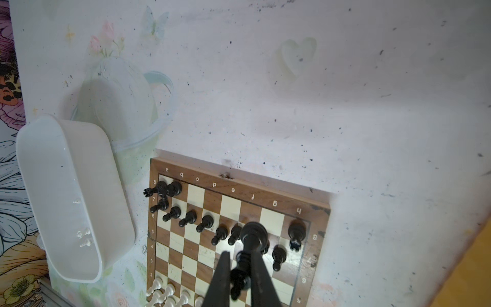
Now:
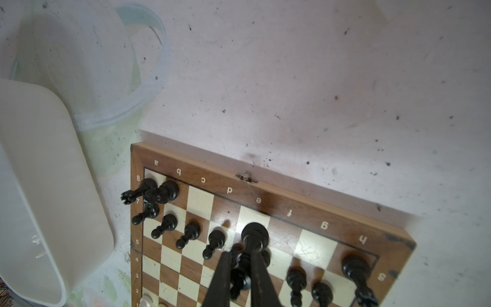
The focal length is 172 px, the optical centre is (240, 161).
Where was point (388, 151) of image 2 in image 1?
[310, 151]
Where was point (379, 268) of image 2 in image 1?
[312, 231]
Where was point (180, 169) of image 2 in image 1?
[183, 173]
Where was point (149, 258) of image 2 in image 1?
[160, 244]
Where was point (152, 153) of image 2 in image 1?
[164, 163]
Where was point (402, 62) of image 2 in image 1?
[307, 98]
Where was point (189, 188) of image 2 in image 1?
[188, 186]
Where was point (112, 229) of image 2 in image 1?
[134, 226]
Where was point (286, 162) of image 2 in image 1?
[250, 164]
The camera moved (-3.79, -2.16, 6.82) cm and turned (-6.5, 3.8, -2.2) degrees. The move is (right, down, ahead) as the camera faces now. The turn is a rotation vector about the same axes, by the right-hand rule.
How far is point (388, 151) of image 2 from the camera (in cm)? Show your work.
Same point in image 1: (310, 151)
Lens distortion: small
Without the rotation = (310, 151) rotated by (6.5, -3.8, 2.2) degrees = (298, 134)
Disparity in x = 298 - 388 = -90 px
Pixels from centre = 298 - 240 = 58 px
Depth = (focal length * move right - pixels from centre * move ahead) / disparity = (172 * (-3.79) - 58 * 6.82) / (-90) = (-651.88 - 395.56) / (-90) = -1047.44 / (-90) = 11.6 cm
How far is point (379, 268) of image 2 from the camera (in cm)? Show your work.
Same point in image 1: (312, 231)
Lens distortion: small, but non-square pixels can throw off triangulation
Depth ≈ 12.1 cm
